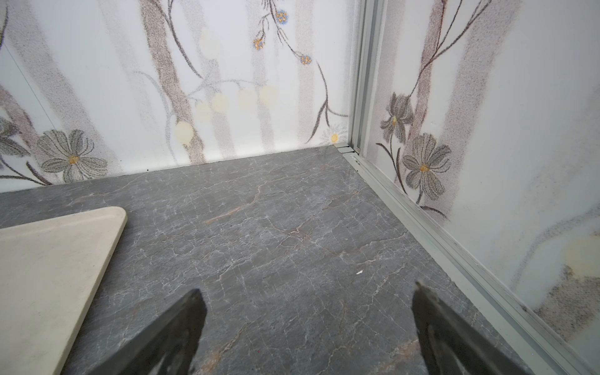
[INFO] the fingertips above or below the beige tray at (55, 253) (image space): Below.
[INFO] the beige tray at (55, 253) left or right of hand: Left.
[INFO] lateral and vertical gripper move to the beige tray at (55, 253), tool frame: Left 31.3 cm, down 10.3 cm.
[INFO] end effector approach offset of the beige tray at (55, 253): 13.3 cm.
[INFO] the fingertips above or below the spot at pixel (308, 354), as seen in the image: Above.
